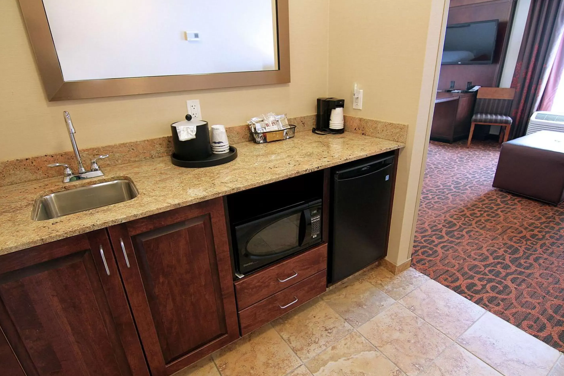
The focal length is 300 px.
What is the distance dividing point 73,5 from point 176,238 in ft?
3.85

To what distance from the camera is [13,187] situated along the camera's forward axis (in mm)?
1401

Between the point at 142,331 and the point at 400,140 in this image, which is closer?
the point at 142,331

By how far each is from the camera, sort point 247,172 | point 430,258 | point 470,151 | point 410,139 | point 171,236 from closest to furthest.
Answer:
1. point 171,236
2. point 247,172
3. point 410,139
4. point 430,258
5. point 470,151

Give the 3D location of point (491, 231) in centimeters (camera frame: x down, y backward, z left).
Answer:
(38, -256, -180)

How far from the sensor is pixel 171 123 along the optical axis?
173 centimetres

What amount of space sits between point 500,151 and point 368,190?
10.4 ft

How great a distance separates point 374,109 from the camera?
6.37 feet

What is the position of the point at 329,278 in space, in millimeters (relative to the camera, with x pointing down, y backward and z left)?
(566, -1854, -296)

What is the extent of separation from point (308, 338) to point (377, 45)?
69.1 inches

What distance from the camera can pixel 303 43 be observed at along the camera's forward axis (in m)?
2.04

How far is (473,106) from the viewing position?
17.2 ft

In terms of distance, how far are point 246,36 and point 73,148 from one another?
1148 millimetres

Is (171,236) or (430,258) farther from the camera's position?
(430,258)

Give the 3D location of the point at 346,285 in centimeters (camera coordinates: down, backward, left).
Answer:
(66, -203, -44)

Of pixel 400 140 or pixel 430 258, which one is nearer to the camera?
pixel 400 140

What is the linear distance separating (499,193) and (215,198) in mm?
3324

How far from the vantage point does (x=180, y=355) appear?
1.40 metres

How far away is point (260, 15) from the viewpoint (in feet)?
6.02

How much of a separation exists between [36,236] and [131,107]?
0.87 meters

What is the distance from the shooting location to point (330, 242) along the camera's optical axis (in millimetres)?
1762

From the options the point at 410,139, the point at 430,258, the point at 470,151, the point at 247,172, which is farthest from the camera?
the point at 470,151

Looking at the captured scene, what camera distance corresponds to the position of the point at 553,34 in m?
4.21
